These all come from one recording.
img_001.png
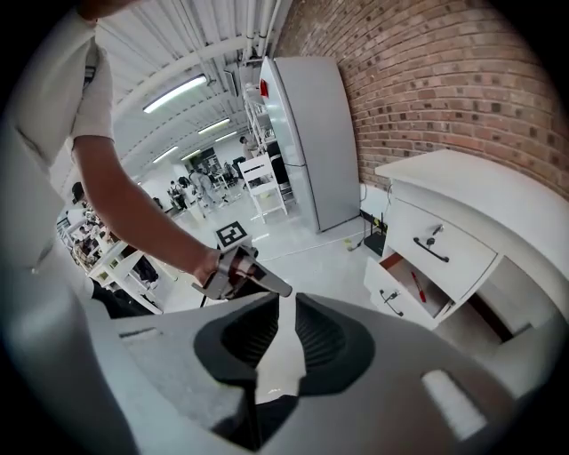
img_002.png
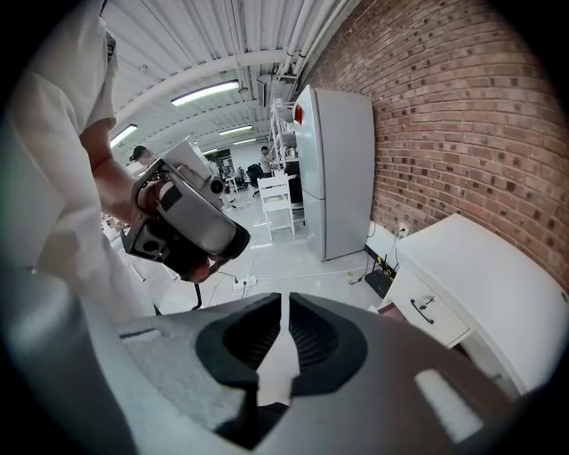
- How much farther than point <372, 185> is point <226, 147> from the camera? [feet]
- The range offset of point <226, 147> beyond point <372, 185> is 11.4 ft.
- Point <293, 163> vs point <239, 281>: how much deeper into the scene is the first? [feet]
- The depth of point <293, 163> minus the depth of point <239, 281> comes out to 2.5 ft.
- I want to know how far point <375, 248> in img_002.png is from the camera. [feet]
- The depth of point <375, 248> in img_002.png is 4.0 ft.
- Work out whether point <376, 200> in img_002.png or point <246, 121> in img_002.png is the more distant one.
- Ranking point <376, 200> in img_002.png and point <246, 121> in img_002.png by depth, the farther comes out as point <246, 121> in img_002.png.
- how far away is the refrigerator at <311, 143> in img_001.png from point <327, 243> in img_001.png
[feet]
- Straight-line distance, point <327, 243> in img_001.png to the refrigerator at <311, 143> in img_001.png: 2.8 ft.
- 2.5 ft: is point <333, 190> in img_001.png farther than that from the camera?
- Yes.
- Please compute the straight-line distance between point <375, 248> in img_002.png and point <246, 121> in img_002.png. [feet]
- From point <375, 248> in img_002.png to point <246, 121> in img_002.png it is 18.7 ft.
